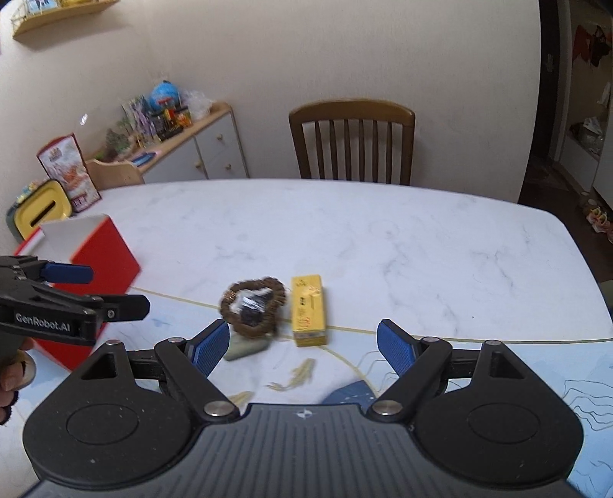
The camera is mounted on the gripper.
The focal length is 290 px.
| est. distance the yellow box at pixel (308,310) to the pale green tube at pixel (245,349) | 7.4cm. |
| viewer distance to the wooden chair at pixel (352,110) | 88.9cm. |
| the brown scrunchie at pixel (253,308) camera range | 28.7cm. |
| distance camera to the pale green tube at pixel (245,349) | 27.2cm. |
| farther item, the red-and-white open box at pixel (100,253) vs point (404,198) | Point (404,198). |
| the yellow box at pixel (308,310) camera range | 27.4cm. |
| shallower of point (418,111) and point (518,366) | Point (518,366). |
| range the wooden chair at pixel (352,110) to the red-and-white open box at pixel (100,253) | 87.8cm. |
